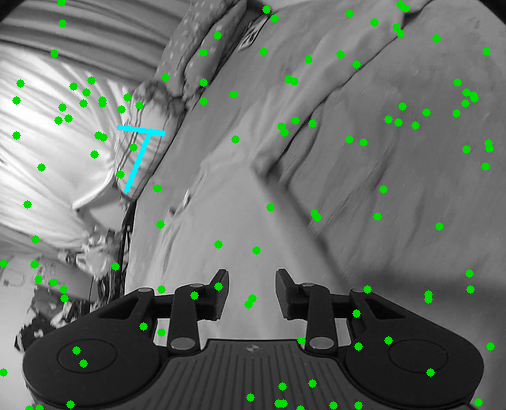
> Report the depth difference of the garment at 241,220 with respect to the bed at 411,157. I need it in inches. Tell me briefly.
Around 6.9 inches deeper.
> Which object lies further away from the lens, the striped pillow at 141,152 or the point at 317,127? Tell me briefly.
The farther one is the striped pillow at 141,152.
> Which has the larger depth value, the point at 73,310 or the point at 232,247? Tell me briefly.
Looks like the point at 73,310.
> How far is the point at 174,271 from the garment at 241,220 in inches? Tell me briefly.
Looks like 9.7 inches.
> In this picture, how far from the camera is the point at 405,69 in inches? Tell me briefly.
7.7 inches or so.
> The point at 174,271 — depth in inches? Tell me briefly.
Somewhere near 19.7 inches.
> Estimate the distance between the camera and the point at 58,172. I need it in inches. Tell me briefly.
Around 63.0 inches.
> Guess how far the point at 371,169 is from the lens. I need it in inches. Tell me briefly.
Its depth is about 8.2 inches.
